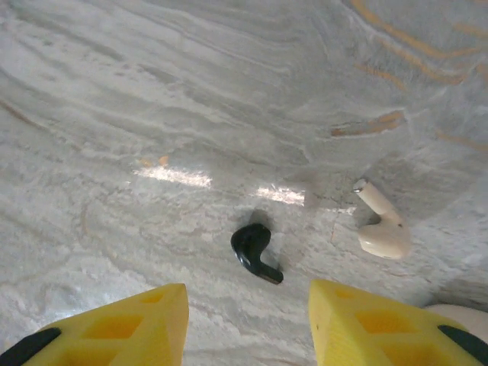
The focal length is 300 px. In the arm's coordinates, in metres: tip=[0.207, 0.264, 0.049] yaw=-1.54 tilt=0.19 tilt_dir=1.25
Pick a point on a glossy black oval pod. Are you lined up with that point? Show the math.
Glossy black oval pod: at (249, 240)
Where the gripper would land: (260, 245)
Gap right in the image ~ -0.004 m
Gap up in the image ~ 0.002 m
Image right, in the arm's axes = (cos(yaw), sin(yaw)) = (cos(-1.54), sin(-1.54)) = (0.031, -1.000)
Image up, in the arm's axes = (-sin(yaw), cos(yaw)) = (1.000, 0.031)
Move = gap right * image right + gap up * image up = -0.004 * (0.031, -1.000) + 0.002 * (1.000, 0.031) = (0.002, 0.004) m
New position = tip + move = (0.207, 0.264) + (0.002, 0.004) = (0.209, 0.268) m
Length of the move = sqrt(0.002**2 + 0.004**2) = 0.004 m
Lined up (within 0.02 m)? 0.004 < 0.02, so yes
